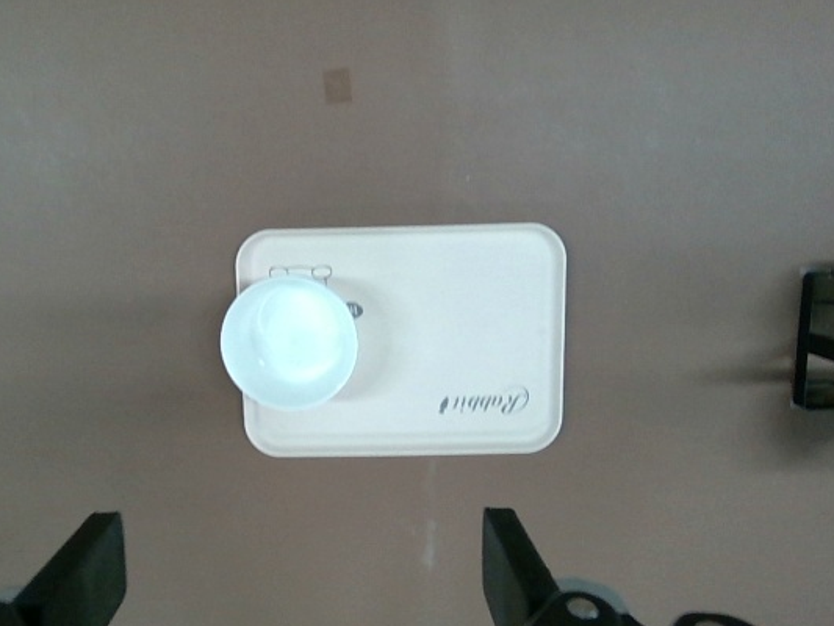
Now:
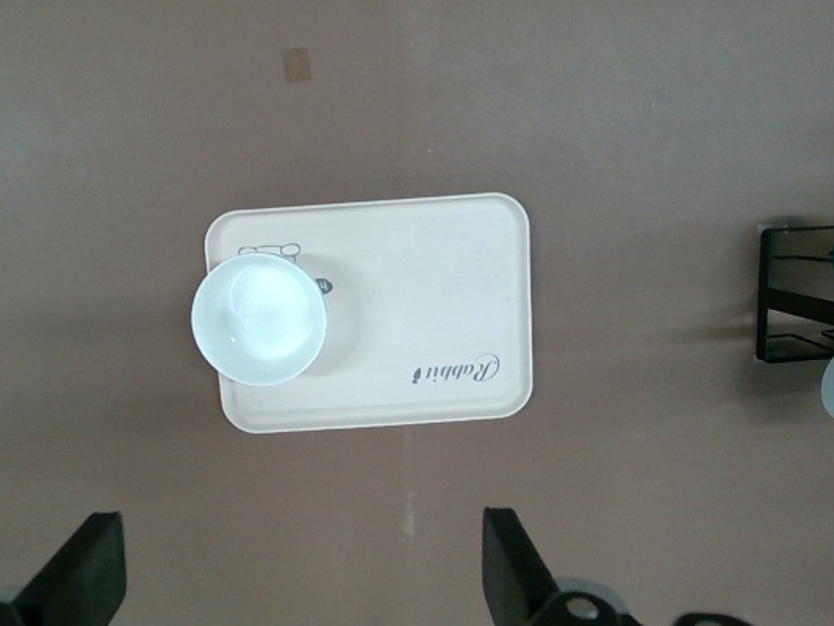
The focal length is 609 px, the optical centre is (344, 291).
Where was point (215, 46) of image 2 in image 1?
[256, 63]
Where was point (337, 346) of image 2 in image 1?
[364, 371]
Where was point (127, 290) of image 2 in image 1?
[154, 305]
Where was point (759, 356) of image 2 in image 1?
[796, 401]
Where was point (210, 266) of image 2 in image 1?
[240, 286]
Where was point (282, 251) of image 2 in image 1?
[313, 273]
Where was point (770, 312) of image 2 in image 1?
[810, 357]
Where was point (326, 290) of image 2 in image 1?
[356, 314]
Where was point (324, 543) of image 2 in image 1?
[341, 571]
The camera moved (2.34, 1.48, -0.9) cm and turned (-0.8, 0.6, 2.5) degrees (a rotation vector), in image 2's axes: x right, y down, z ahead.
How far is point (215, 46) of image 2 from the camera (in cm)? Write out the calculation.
Same point in image 1: (256, 63)
Lens distortion: small
With the camera's turn undone = (256, 63) rotated by (0.8, -0.6, -2.5) degrees = (239, 57)
Parallax in x = 239 - 215 = 24 px
Pixels from centre = 239 - 344 = -105 px
Depth = (focal length * move right - pixels from centre * move ahead) / parallax = (609 * 2.34 - (-105) * (-0.9)) / 24 = (1425.06 - 94.5) / 24 = 1330.56 / 24 = 55.4 cm
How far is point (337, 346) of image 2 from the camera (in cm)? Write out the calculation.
Same point in image 1: (364, 371)
Lens distortion: small
With the camera's turn undone = (364, 371) rotated by (0.8, -0.6, -2.5) degrees = (361, 362)
Parallax in x = 361 - 337 = 24 px
Pixels from centre = 361 - 344 = 17 px
Depth = (focal length * move right - pixels from centre * move ahead) / parallax = (609 * 2.34 - 17 * (-0.9)) / 24 = (1425.06 - (-15.3)) / 24 = 1440.36 / 24 = 60.0 cm
